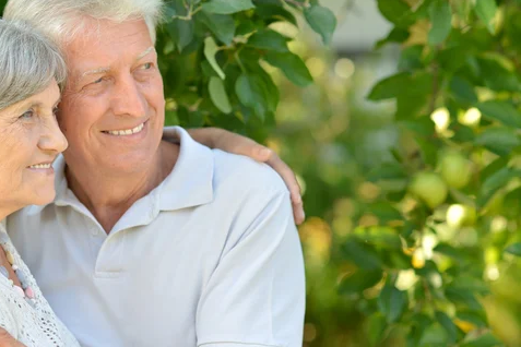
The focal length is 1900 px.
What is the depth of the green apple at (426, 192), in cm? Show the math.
Edges: (414, 175), (445, 199)
Physical size: about 10.1 cm
Size in the image = sqrt((445 - 414)^2 + (199 - 175)^2) = 39 px
Depth = focal length * physical size / size in the image = 1900 * 10.1 / 39 = 492.1 cm
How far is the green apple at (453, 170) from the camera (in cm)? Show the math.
Edges: (455, 151), (455, 188)
Physical size: about 9.6 cm
Size in the image = 188 - 151 = 37 px
Depth = focal length * physical size / size in the image = 1900 * 9.6 / 37 = 493.0 cm
